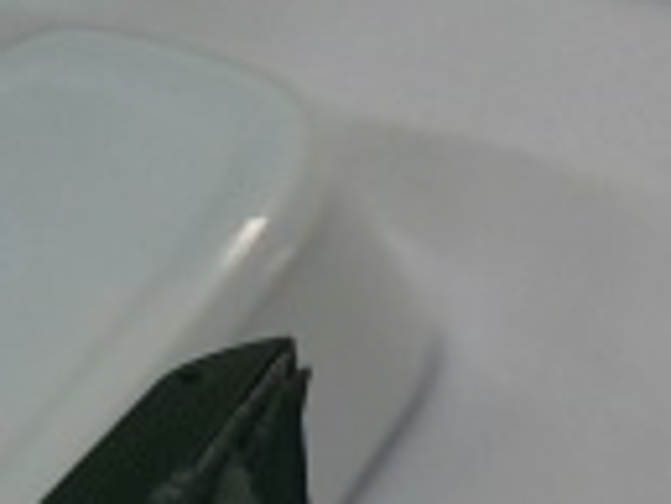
### Give a pixel on the container, and its distance along the optical axis in centimeters.
column 2, row 293, 21 cm

### how far away is the surface at column 75, row 433 from the camera in this shot
Round it. Reply in plain English.
The distance from the camera to the surface at column 75, row 433 is 18 cm.

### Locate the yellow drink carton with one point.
I can't see the yellow drink carton here.

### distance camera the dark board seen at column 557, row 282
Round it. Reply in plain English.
The camera can't see the dark board from here.

